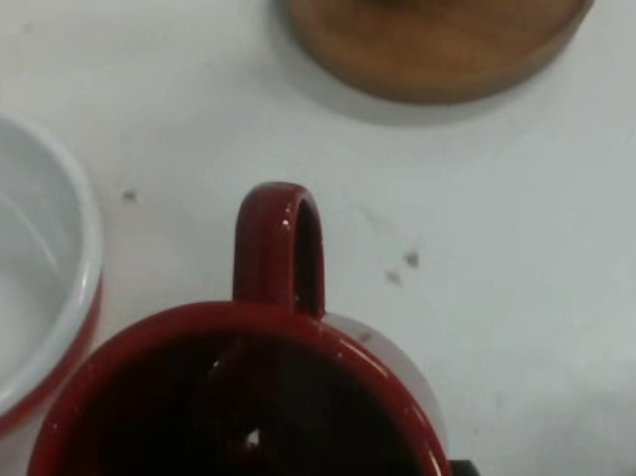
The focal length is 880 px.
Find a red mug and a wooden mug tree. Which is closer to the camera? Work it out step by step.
Red mug: at (220, 437), depth ≈ 23.4 cm
Wooden mug tree: at (398, 50), depth ≈ 40.1 cm
Comparison: 23.4 < 40.1
Closer: red mug
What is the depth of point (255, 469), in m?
0.234
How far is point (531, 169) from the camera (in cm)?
38.5
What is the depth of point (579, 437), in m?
0.339
